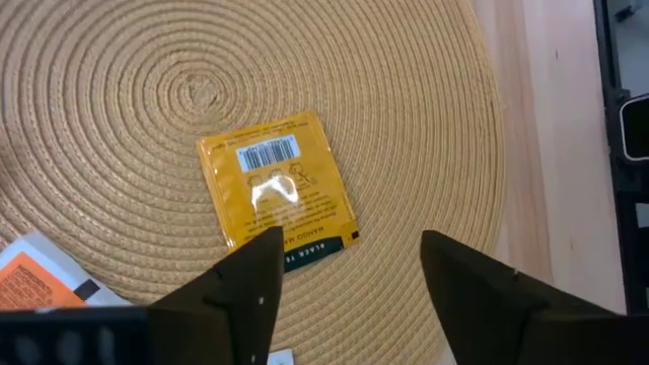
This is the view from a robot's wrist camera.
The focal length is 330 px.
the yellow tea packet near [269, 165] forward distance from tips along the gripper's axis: 6.5 cm
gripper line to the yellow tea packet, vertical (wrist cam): up by 0.8 cm
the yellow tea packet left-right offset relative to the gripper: left by 4.0 cm
